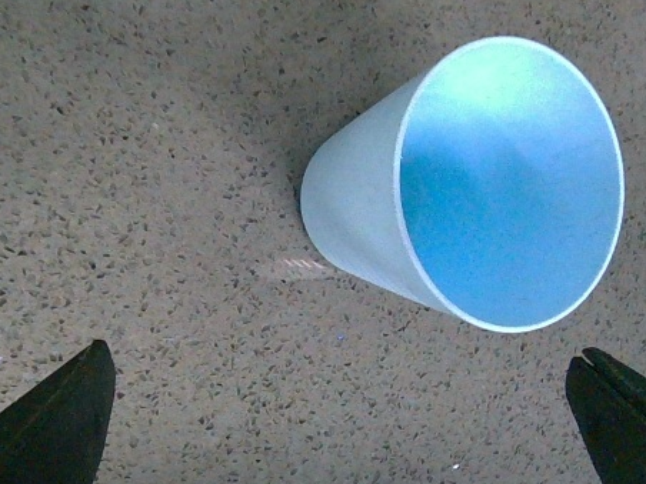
Checking: how far is the surface at 485,173 from my camera right now?
Answer: 20.1 cm or so.
Depth to the surface at 262,106, please.
Answer: Estimated at 20.9 cm.
what depth is the surface at 77,271 at
Answer: 17.9 cm from the camera.
Can you tell how far the surface at 270,92 is from the camera?
Answer: Depth: 21.1 cm.
The surface at 5,196 and the surface at 485,173: distance?
Answer: 15.8 cm or so.
